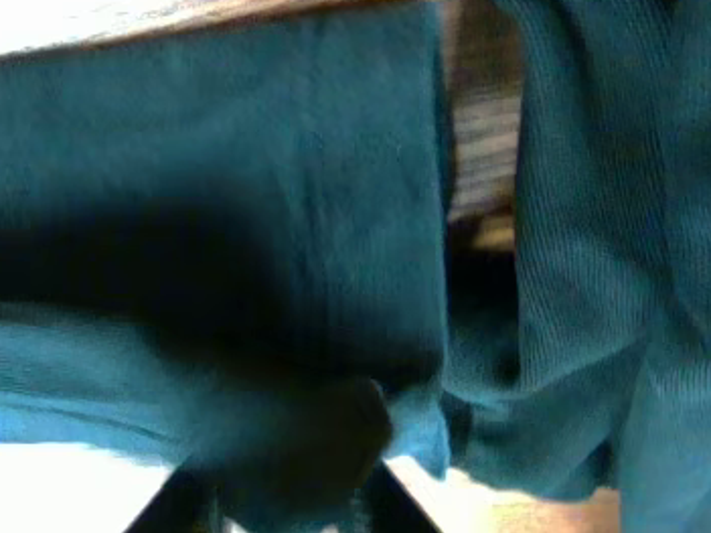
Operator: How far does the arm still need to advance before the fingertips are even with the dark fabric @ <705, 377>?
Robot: 1.0 in forward.
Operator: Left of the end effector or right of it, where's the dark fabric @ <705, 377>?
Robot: Looks like right.
